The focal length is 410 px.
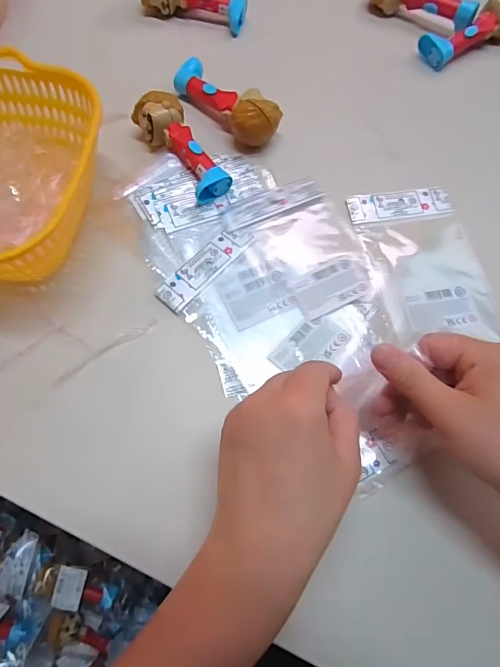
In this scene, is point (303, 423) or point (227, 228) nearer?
point (303, 423)

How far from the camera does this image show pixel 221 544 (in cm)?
21.2

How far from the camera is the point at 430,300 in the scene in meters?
0.36

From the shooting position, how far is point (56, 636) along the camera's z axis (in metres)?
0.60

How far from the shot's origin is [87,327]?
0.34m

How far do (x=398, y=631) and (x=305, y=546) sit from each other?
126mm

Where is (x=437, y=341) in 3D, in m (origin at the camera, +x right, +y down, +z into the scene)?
(0.119, 0.004, 0.270)

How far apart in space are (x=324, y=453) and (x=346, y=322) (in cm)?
14.8

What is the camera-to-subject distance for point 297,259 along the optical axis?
14.09 inches

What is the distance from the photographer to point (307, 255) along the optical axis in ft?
1.18

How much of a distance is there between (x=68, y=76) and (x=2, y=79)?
69 millimetres

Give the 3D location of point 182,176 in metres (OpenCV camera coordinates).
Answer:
(-0.064, -0.149, 0.383)

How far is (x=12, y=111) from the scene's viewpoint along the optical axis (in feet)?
1.20

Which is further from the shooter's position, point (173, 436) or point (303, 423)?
point (173, 436)

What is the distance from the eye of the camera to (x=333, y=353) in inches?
12.98

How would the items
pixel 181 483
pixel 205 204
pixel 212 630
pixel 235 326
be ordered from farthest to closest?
pixel 205 204 > pixel 235 326 > pixel 181 483 > pixel 212 630

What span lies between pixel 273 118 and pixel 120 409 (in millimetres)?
300

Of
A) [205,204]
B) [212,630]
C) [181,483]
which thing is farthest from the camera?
[205,204]

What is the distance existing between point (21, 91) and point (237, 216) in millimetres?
220

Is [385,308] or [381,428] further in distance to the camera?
[385,308]

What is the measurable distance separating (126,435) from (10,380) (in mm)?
102

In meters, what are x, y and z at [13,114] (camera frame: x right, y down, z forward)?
(-0.220, -0.204, 0.368)

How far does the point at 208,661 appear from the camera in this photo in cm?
20.7
